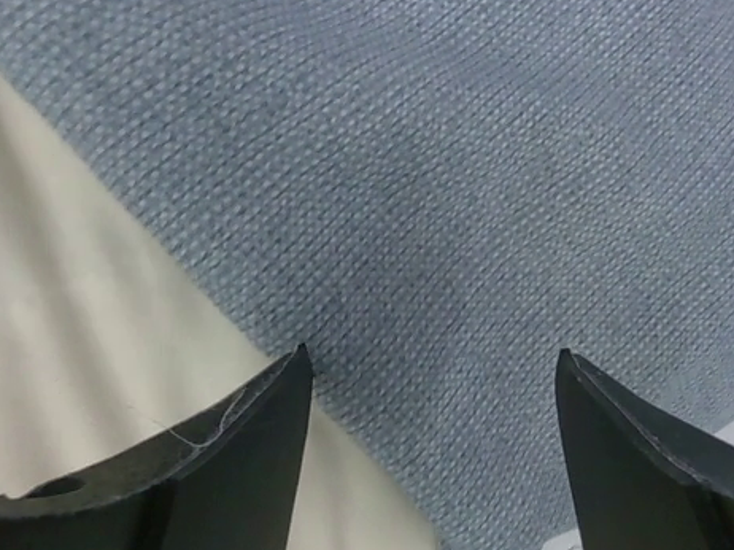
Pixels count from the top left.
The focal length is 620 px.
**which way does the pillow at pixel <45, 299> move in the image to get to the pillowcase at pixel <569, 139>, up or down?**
up

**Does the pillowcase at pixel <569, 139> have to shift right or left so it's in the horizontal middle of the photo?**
left

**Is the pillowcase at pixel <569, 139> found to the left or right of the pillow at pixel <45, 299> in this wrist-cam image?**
right

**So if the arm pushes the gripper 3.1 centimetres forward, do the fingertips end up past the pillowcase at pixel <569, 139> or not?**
Nope

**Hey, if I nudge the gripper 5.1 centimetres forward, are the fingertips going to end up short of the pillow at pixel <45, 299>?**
Nope

